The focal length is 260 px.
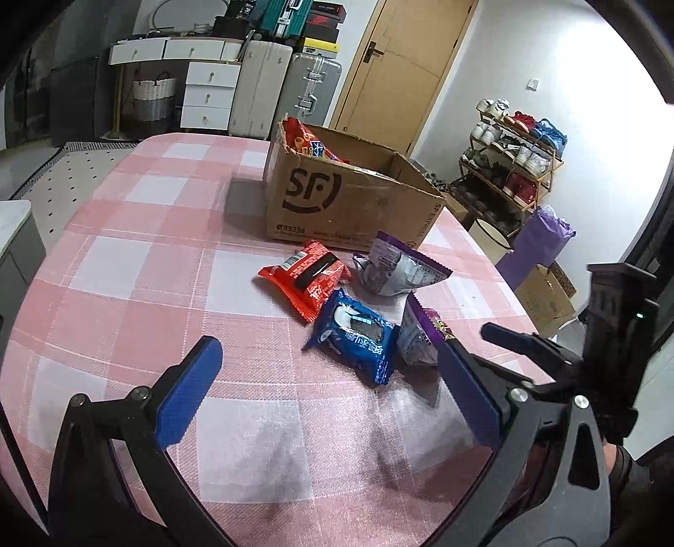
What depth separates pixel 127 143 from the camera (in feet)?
4.108

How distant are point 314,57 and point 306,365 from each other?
1.839 m

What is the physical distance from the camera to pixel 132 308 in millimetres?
171

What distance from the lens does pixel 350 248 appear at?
0.320 metres

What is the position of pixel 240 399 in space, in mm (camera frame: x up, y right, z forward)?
(-94, -61, 157)

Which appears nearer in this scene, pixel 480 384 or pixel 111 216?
pixel 480 384

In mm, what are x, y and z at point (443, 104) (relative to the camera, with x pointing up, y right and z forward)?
(1687, 1216, 2160)

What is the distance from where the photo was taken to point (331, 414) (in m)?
0.170

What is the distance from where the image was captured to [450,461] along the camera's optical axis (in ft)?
0.505

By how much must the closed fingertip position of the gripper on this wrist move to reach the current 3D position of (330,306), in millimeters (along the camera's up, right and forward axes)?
(-2, 2, 91)

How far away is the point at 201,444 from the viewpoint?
0.122 meters

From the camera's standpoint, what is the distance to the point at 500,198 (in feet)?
5.087

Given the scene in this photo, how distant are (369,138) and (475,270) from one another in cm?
235.7

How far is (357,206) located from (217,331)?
0.618 feet

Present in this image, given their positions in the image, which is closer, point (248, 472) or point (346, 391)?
point (248, 472)

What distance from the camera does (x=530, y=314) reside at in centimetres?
106.2

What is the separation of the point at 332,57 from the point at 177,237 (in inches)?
74.58

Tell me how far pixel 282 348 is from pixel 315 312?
0.148 ft

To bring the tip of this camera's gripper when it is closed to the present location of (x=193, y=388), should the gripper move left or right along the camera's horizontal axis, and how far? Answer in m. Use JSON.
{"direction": "left", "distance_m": 0.048}

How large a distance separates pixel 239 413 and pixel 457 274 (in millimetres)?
356

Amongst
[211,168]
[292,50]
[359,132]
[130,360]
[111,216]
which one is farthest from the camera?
[359,132]

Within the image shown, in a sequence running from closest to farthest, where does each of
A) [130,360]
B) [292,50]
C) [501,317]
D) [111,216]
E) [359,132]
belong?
[130,360] → [111,216] → [501,317] → [292,50] → [359,132]

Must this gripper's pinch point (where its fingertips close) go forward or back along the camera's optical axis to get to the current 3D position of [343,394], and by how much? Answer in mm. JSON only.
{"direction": "forward", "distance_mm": 54}

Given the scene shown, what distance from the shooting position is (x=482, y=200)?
1583 mm

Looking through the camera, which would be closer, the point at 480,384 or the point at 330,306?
the point at 480,384

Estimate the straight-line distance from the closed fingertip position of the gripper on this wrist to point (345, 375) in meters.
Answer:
0.089

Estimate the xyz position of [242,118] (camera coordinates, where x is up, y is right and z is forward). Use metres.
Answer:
(1.004, -0.592, 1.507)
